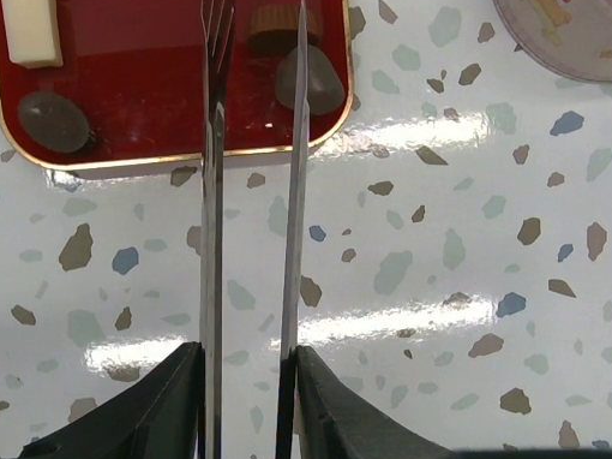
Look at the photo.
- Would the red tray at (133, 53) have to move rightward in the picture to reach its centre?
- yes
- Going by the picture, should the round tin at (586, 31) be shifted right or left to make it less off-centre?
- left
